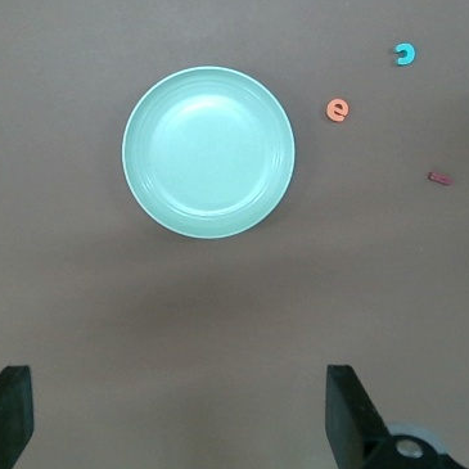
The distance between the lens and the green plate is 58.6 cm.
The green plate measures 19.6 cm across.
